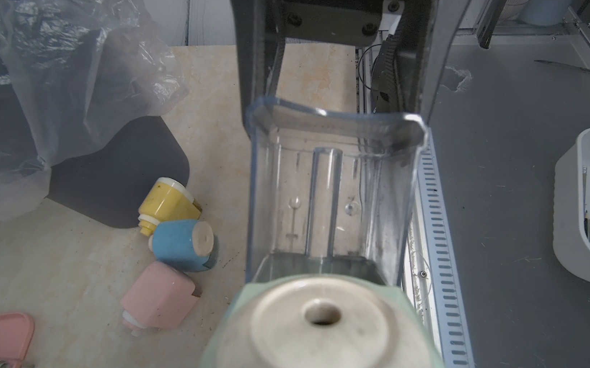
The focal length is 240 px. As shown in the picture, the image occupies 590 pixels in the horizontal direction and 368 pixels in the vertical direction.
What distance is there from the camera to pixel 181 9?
71.5 cm

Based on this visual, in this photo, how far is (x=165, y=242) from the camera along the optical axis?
0.338 metres

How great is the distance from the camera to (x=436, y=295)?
1.078 ft

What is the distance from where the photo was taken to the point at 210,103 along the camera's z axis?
1.957 feet

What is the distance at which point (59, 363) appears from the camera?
0.348 metres

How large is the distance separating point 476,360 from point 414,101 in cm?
36.5

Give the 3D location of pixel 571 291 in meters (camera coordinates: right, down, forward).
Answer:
(0.397, 0.144, 0.308)

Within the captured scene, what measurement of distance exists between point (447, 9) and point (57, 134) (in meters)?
0.331

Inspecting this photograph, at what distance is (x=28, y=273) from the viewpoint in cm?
42.6

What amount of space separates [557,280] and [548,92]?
1.320 ft

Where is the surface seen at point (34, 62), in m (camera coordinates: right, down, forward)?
(-0.214, -0.093, 0.226)

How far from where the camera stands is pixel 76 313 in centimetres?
38.1

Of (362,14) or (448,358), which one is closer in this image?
(362,14)

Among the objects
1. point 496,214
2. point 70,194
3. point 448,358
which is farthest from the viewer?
point 496,214

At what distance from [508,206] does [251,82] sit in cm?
48.3

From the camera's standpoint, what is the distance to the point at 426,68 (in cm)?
8.8

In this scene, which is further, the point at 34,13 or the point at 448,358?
the point at 448,358
